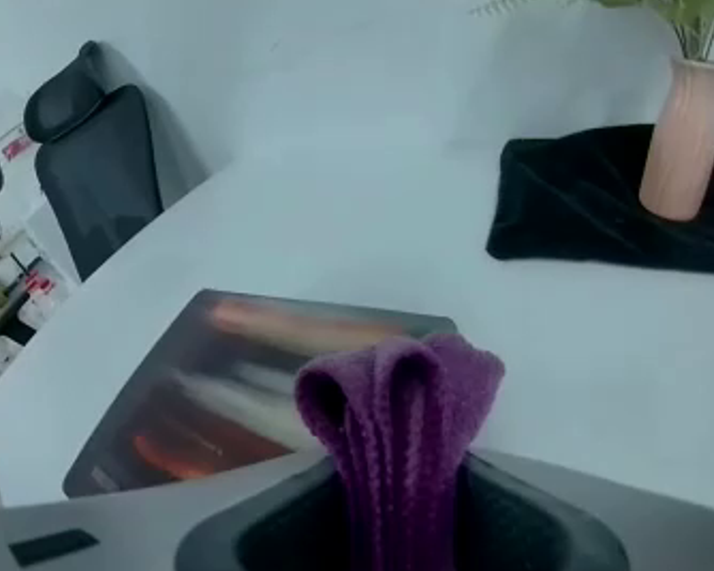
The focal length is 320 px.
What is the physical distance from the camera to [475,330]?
188 millimetres

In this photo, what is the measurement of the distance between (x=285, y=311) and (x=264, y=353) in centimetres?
3.9

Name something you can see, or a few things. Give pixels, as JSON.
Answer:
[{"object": "cloth", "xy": [394, 418]}]

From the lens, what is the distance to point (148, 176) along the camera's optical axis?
0.68 meters

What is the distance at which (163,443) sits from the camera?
0.19 m

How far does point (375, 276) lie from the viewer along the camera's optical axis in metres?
0.25

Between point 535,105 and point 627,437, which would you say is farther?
point 535,105

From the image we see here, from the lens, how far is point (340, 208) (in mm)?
348

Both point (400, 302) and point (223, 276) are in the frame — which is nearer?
point (400, 302)

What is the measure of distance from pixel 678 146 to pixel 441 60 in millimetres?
284

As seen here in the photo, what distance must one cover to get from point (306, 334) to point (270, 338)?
2.8cm

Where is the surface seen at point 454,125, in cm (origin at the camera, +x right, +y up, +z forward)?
(12.5, 21.6, 39.1)

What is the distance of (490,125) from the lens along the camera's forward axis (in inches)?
14.38

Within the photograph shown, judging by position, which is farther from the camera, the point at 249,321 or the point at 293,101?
the point at 293,101

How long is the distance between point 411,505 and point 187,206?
1.858 ft

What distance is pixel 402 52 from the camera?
35.2 centimetres

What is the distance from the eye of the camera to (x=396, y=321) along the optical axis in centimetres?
20.6

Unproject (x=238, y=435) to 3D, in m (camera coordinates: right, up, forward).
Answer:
(-0.070, -0.086, 0.177)
